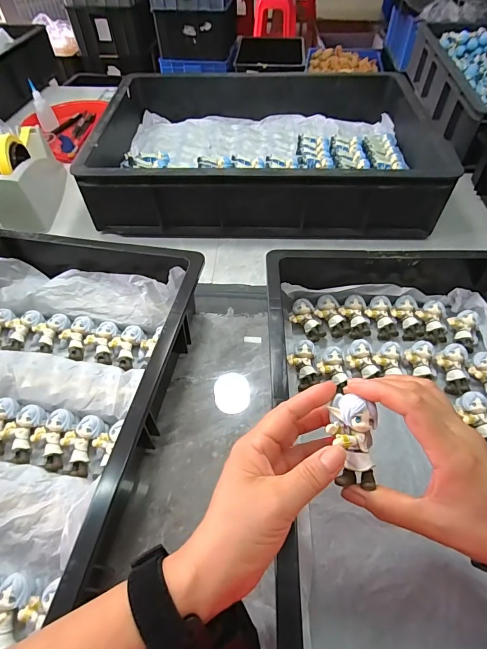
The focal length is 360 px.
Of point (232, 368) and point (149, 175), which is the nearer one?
point (232, 368)

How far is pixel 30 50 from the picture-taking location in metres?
0.94

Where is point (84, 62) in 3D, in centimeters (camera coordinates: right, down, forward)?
(-88.3, -146.1, 201.2)

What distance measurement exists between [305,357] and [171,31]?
6.825 feet

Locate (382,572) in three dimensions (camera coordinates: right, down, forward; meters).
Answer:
(0.121, 0.217, 0.316)

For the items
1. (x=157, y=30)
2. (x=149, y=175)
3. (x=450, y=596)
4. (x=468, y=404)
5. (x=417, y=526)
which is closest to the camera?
(x=417, y=526)

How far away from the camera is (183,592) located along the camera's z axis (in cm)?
19.2

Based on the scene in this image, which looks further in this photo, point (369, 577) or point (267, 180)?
point (267, 180)

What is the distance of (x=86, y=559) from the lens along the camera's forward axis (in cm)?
25.8

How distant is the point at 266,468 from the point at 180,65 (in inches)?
89.04

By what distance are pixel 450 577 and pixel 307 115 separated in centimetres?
83.2

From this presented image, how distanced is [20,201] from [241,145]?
1.373 feet

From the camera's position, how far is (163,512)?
36.0cm

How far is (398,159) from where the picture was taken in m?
0.66

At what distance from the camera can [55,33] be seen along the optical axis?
203.2 centimetres

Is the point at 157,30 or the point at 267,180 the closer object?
the point at 267,180

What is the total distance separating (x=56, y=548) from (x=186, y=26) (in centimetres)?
222.6

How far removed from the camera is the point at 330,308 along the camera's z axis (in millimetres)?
489

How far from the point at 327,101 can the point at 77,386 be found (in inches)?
29.81

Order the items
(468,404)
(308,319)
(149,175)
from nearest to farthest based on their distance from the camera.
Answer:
(468,404) < (308,319) < (149,175)

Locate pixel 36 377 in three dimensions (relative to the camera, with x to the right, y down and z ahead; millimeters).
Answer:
(-238, 60, 415)

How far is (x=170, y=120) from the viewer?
0.80 meters

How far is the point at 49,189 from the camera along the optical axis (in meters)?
0.66
